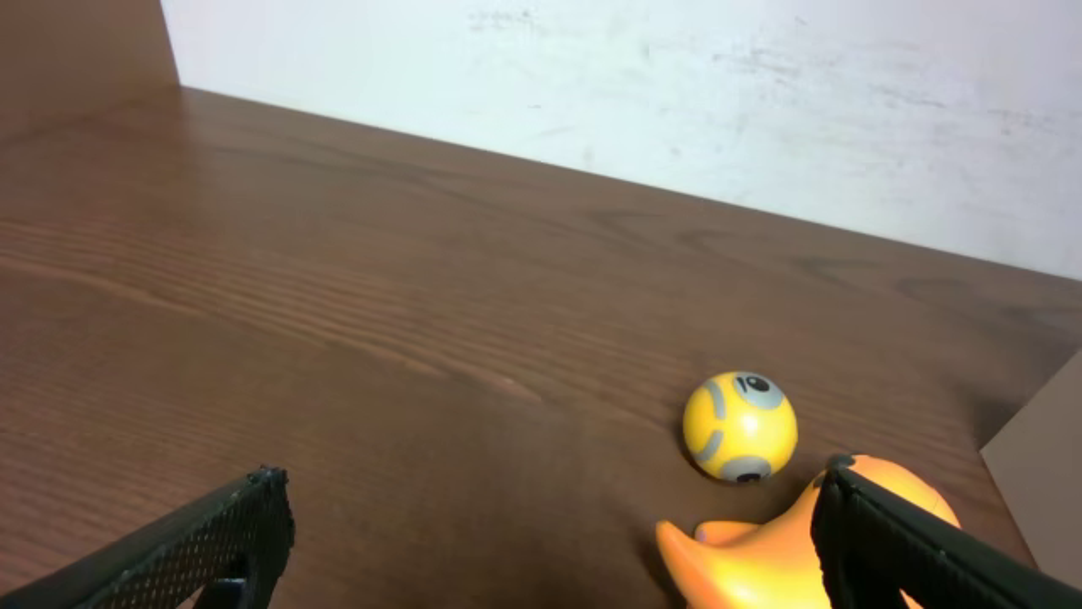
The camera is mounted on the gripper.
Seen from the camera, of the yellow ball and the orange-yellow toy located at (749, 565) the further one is the yellow ball.
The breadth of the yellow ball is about 2.2 inches.
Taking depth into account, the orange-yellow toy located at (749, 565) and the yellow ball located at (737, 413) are 3.3 inches apart.
